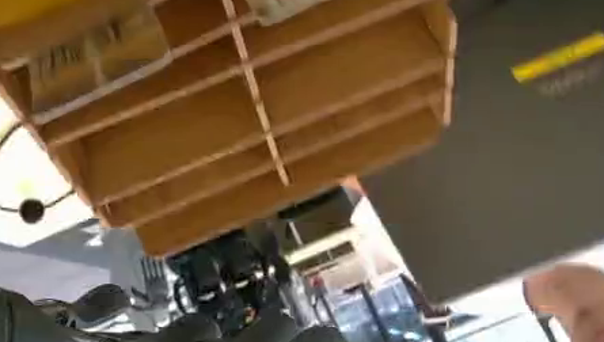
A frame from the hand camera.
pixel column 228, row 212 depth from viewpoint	14.0 inches
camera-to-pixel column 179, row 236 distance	13.9 inches
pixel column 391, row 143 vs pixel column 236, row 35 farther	pixel column 391, row 143
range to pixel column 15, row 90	9.3 inches
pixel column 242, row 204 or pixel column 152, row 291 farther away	pixel column 152, row 291
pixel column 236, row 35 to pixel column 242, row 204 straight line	5.1 inches
